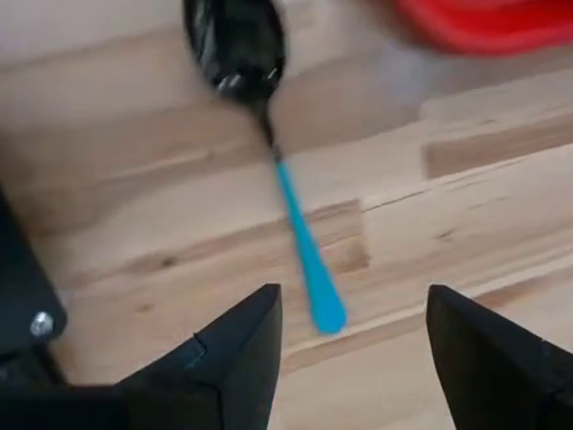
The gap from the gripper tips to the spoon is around 0.142 m.
